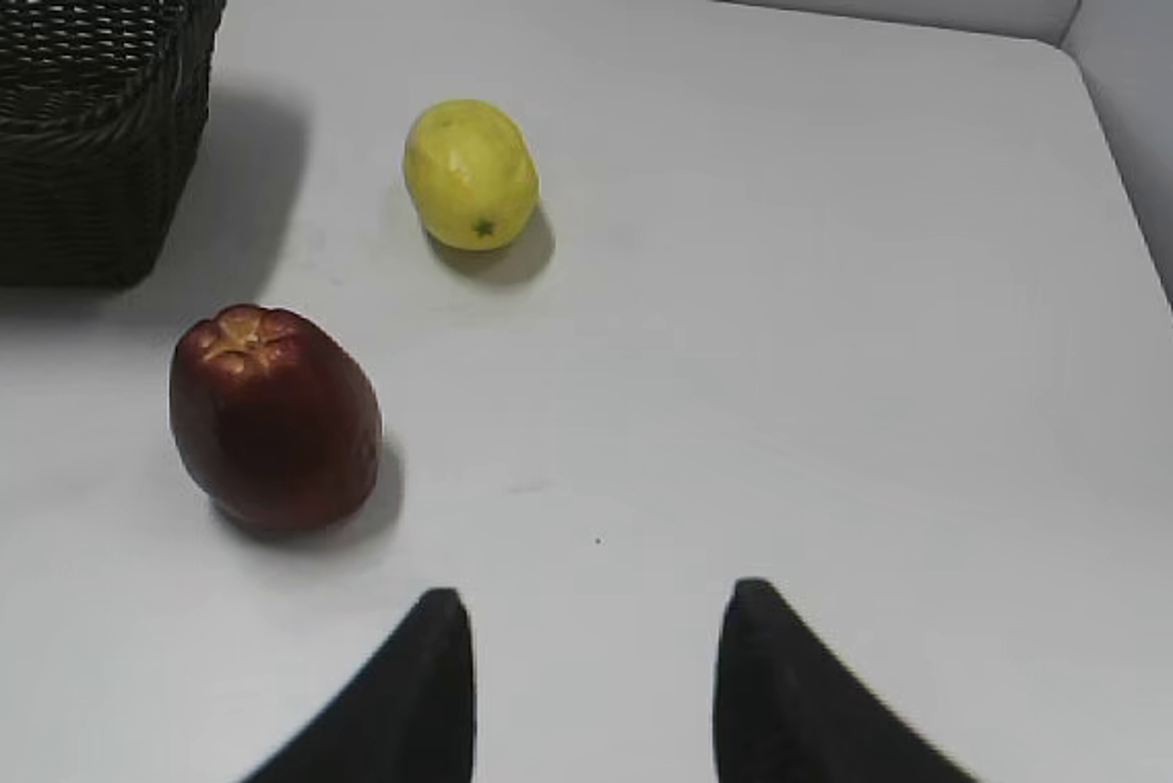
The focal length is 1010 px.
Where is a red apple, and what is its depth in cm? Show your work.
Pixel: (273, 418)
Endpoints: (234, 307), (316, 530)
Size in the image = √((316 − 234)² + (530 − 307)²) = 238 px
Actual size ≈ 9.0 cm
Depth = focal length × actual size ÷ size in the image = 1010 × 9.0 ÷ 238 = 38.2 cm
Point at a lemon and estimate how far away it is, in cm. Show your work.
Pixel: (471, 172)
Endpoints: (446, 101), (495, 250)
Size in the image = √((495 − 446)² + (250 − 101)²) = 157 px
Actual size ≈ 7.8 cm
Depth = focal length × actual size ÷ size in the image = 1010 × 7.8 ÷ 157 = 50.2 cm
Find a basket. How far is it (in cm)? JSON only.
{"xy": [58, 145], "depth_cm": 41.3}
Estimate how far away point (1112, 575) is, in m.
0.404
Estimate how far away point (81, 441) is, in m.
0.446
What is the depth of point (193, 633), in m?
0.390
